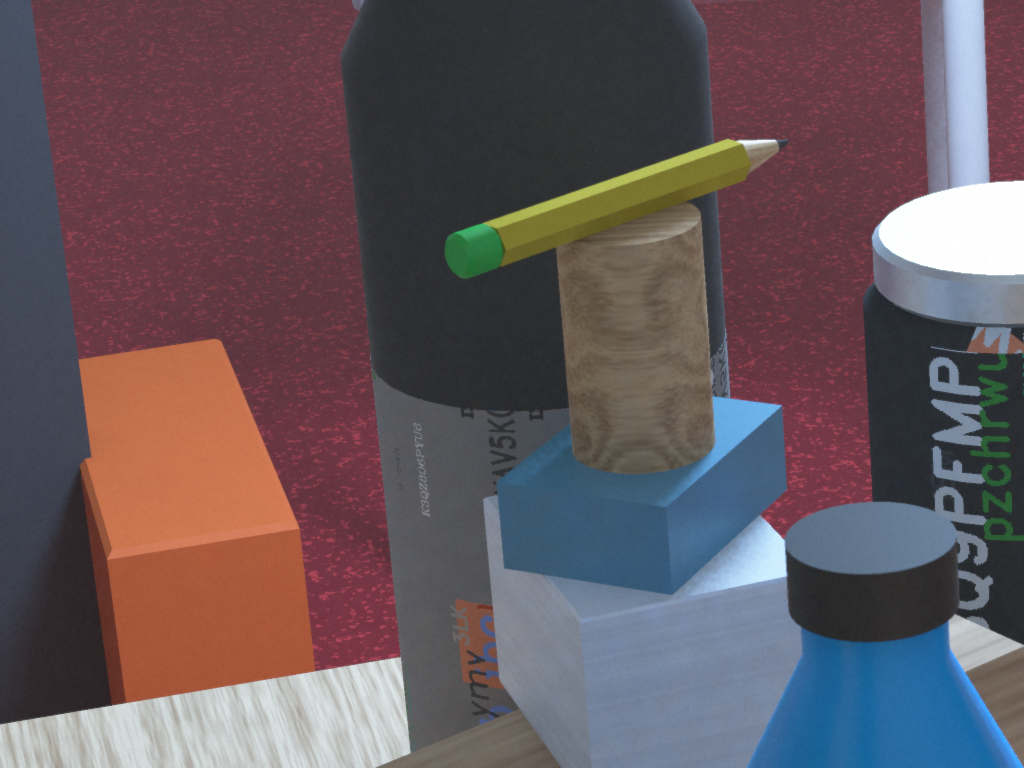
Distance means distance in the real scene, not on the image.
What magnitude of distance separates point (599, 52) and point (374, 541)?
1932 millimetres

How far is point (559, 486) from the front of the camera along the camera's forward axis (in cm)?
82.1

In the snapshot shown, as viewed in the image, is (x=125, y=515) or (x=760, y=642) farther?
(x=125, y=515)

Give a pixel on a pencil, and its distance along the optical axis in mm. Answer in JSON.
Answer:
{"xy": [604, 205], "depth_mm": 808}

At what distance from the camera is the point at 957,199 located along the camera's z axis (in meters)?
1.030

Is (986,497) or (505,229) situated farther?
(986,497)

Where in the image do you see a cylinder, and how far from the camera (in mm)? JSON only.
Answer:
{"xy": [638, 344], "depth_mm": 813}

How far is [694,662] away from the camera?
2.685 feet

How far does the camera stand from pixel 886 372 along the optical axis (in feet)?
3.293

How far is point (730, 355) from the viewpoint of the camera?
306.6 centimetres

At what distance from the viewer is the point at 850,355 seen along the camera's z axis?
3.045m

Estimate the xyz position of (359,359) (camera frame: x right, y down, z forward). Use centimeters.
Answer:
(-12.7, -2.0, 312.4)

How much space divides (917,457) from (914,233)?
60 mm

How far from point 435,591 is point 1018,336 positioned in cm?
17.4

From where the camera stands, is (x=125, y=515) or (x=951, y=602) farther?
(x=125, y=515)

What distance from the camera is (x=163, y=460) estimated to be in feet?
7.525

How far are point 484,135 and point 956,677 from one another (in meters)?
0.246

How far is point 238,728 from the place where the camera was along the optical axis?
3.569 feet

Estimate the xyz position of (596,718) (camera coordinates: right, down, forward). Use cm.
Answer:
(1.8, 7.3, 81.6)
